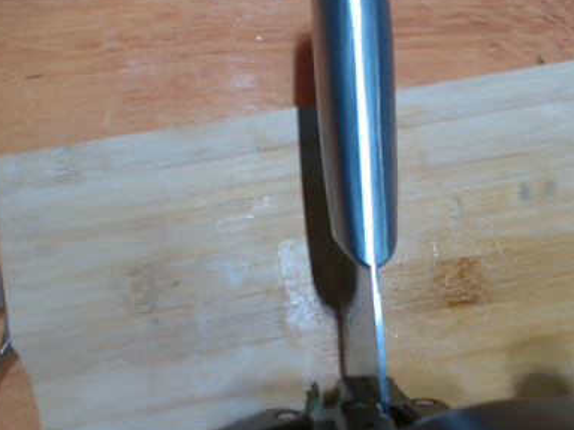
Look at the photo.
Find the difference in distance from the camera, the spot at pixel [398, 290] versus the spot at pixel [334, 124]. approx. 0.076 m
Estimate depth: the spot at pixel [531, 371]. approx. 0.260 m
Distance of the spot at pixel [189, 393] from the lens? approx. 0.258 m
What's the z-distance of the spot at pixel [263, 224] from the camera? approx. 0.270 m
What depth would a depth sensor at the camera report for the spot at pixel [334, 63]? approx. 0.189 m
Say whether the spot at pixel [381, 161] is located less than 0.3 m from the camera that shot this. yes
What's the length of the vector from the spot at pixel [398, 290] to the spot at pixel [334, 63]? approx. 0.109 m
